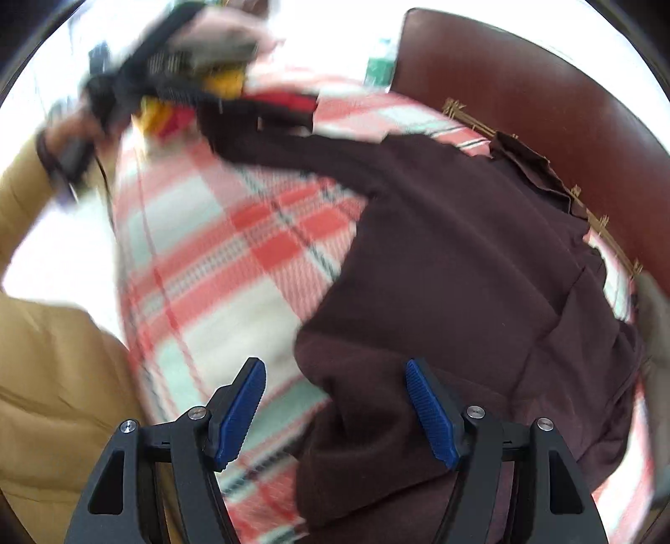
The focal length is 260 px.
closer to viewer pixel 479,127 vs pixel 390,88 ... pixel 479,127
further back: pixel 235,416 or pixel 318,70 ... pixel 318,70
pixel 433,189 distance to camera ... 25 cm
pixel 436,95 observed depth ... 42 cm
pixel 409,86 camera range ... 45 cm
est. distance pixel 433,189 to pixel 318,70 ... 66 cm
